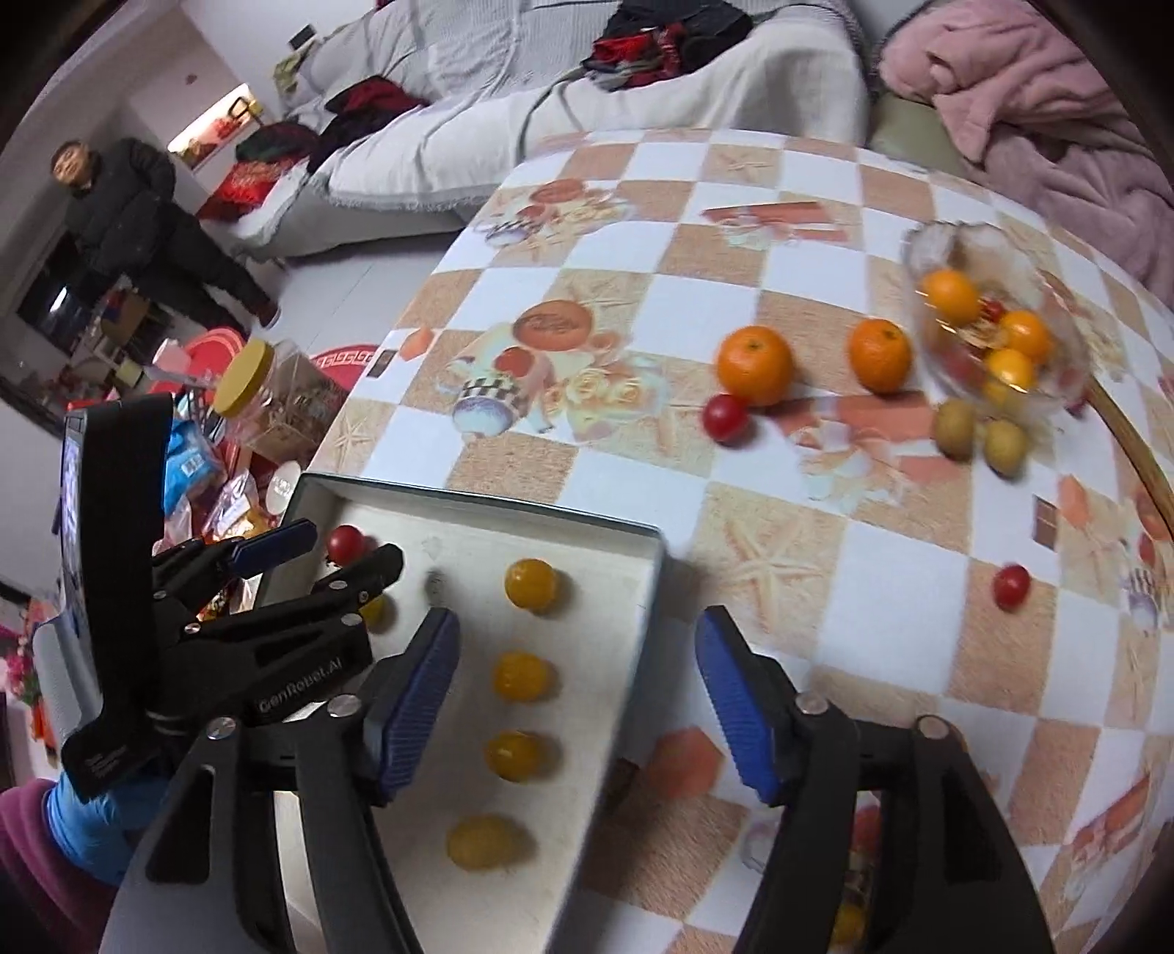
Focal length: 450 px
[request] Jaw opening for the red tomato @ <723, 419>?
[reply] roughly 2.1 centimeters
[request] How far is the yellow fruit @ <511, 753> from where the picture was taken?
[reply] roughly 15.7 centimeters
[request] Find the real distance, not the image one, between the red tomato @ <723, 419> and the yellow fruit @ <511, 753>.
[reply] roughly 16.6 centimeters
[request] depth of the red tomato @ <723, 419>
[reply] roughly 18.9 centimeters
